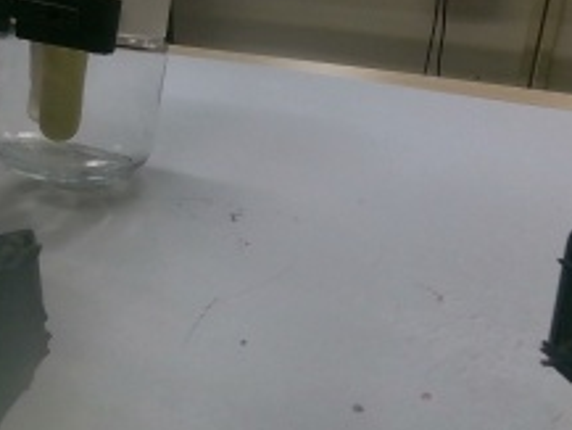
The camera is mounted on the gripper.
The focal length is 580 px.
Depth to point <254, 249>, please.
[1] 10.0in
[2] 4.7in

1

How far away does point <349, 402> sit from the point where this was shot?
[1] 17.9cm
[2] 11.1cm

1

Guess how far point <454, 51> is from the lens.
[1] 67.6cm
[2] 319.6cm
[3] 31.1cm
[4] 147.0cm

4

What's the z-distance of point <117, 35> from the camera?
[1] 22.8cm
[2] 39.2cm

1

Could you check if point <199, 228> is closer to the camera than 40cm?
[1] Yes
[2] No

1

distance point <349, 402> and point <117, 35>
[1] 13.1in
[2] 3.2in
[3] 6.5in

3

